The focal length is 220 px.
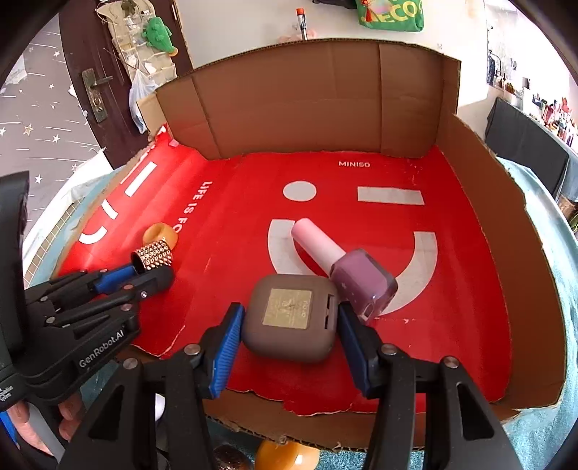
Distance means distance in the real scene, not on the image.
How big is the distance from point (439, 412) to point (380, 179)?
20.9 cm

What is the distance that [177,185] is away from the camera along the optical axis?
0.802 feet

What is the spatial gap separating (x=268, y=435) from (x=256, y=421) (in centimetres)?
1.0

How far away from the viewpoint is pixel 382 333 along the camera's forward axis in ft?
0.391

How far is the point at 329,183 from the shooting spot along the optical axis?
21.2cm

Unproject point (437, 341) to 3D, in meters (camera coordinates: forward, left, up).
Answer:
(0.106, -0.091, -0.055)

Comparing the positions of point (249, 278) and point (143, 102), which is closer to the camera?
point (249, 278)

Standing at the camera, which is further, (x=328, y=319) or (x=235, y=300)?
(x=235, y=300)

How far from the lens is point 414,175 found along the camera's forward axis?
0.202 meters

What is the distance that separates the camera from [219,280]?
0.521 feet

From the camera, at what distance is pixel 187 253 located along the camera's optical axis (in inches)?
7.09

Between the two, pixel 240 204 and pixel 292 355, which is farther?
pixel 240 204

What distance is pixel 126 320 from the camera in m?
0.086

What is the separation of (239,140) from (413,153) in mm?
218

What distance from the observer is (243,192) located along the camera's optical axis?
0.726ft

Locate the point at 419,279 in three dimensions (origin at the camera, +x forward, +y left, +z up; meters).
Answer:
(0.135, -0.090, -0.020)

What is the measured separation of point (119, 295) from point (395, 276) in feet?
0.595

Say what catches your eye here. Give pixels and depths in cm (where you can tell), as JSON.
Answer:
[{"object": "taupe square compact", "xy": [290, 316], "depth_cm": 10.7}, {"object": "teal cloth", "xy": [556, 444]}, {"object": "orange ball", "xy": [287, 455]}, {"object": "purple nail polish bottle", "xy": [346, 269], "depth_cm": 11.2}]
